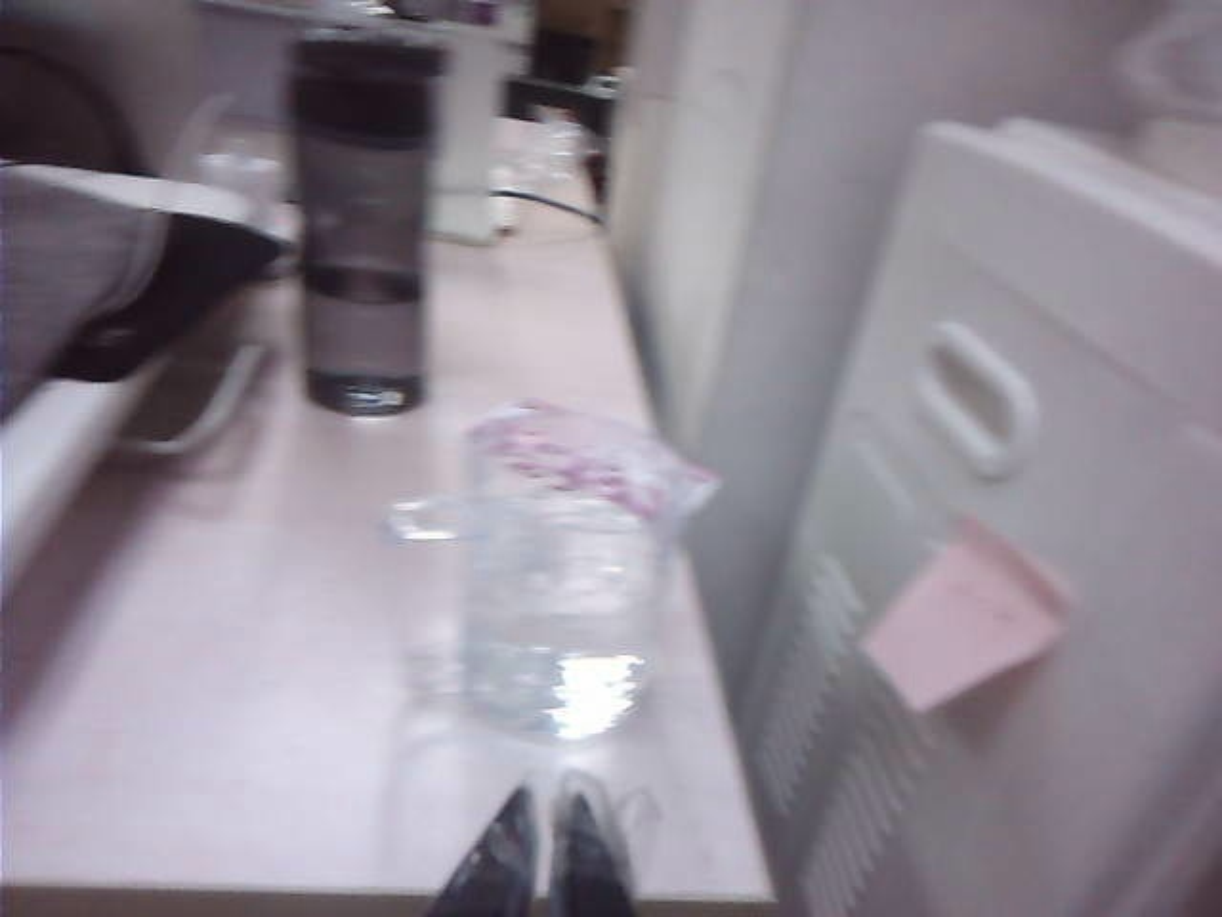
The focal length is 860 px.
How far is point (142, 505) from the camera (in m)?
0.390
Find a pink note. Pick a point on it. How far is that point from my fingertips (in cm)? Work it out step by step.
Where the fingertips would meet: pixel (542, 809), depth ~ 9.5 cm
Pink note: pixel (963, 610), depth ~ 34.9 cm
Ahead = object depth - fingertip depth = 34.9 - 9.5 = 25.4 cm
Right of the fingertips ~ 14.4 cm
Down from the fingertips ~ 2.2 cm
Distance = sqrt(ahead**2 + right**2 + down**2) = sqrt(25.4**2 + 14.4**2 + 2.2**2) = 29.3 cm
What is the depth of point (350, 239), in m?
0.441
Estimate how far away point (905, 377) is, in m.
0.427
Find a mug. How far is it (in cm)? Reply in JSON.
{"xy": [562, 574], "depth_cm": 27.4}
